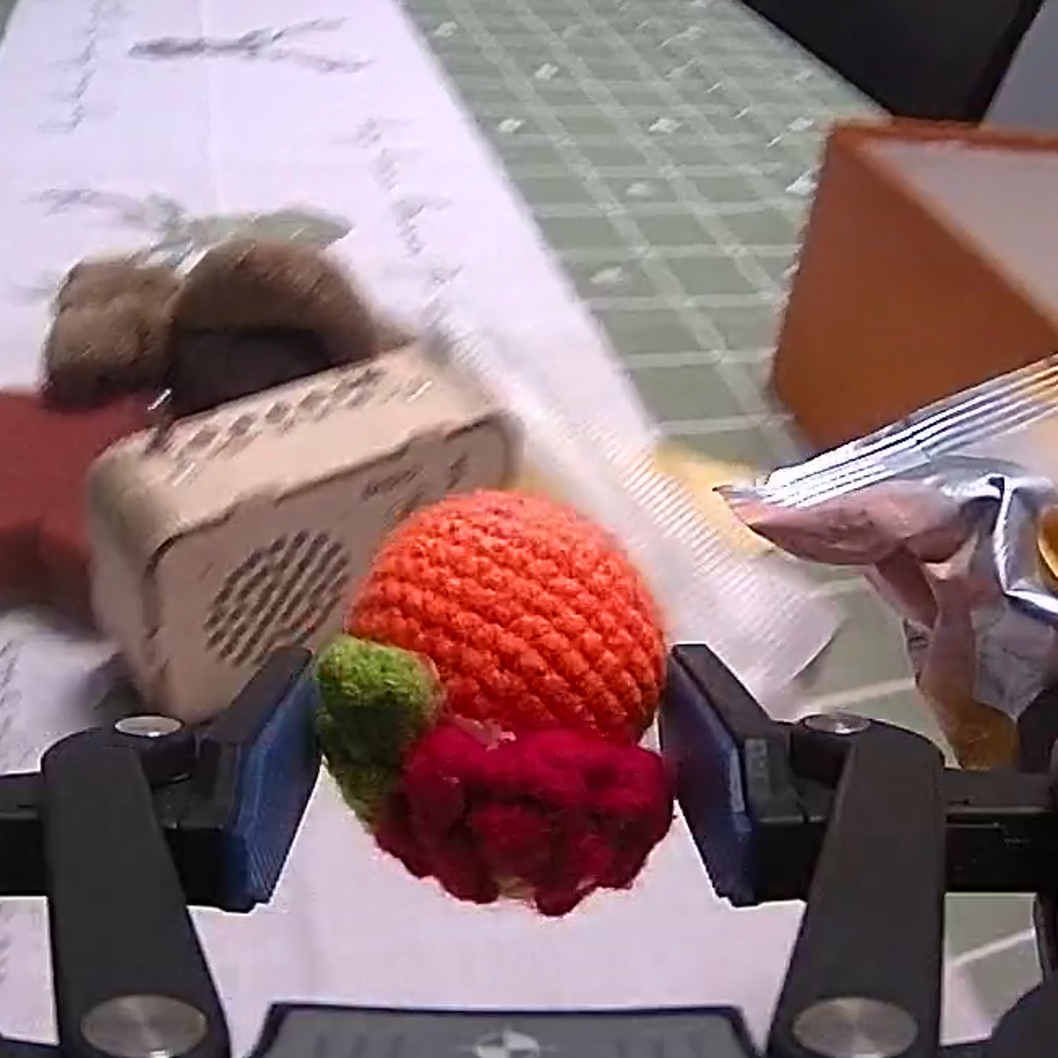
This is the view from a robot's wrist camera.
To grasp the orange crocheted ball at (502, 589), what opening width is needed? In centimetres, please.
About 3.7 centimetres.
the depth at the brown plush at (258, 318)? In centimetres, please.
About 36.1 centimetres.
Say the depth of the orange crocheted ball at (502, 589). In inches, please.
About 5.5 inches.
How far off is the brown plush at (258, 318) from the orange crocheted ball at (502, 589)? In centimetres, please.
About 23.8 centimetres.
